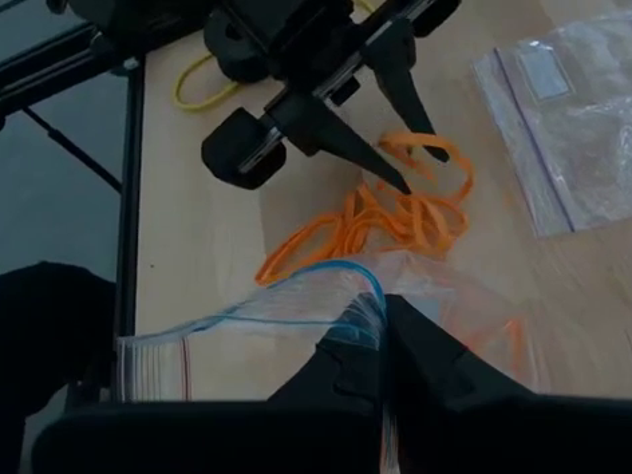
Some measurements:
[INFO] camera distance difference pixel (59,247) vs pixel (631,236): 1267 millimeters
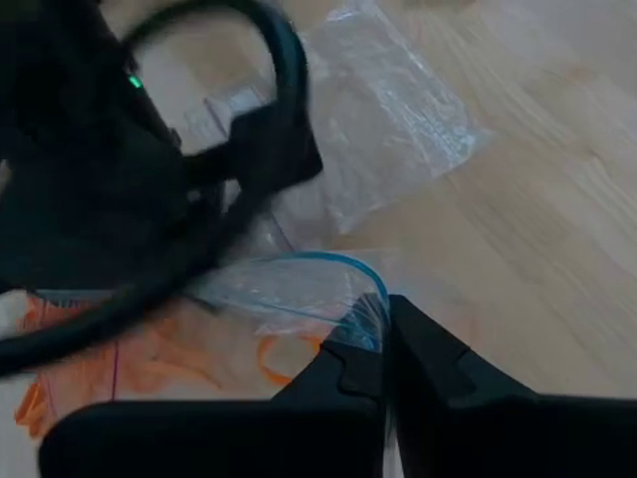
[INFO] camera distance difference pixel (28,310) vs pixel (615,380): 106 millimeters
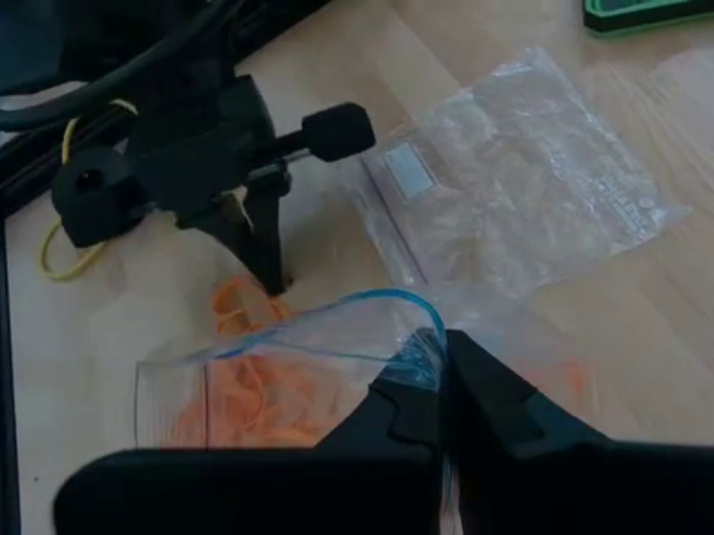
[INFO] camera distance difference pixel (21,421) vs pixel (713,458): 347 millimeters
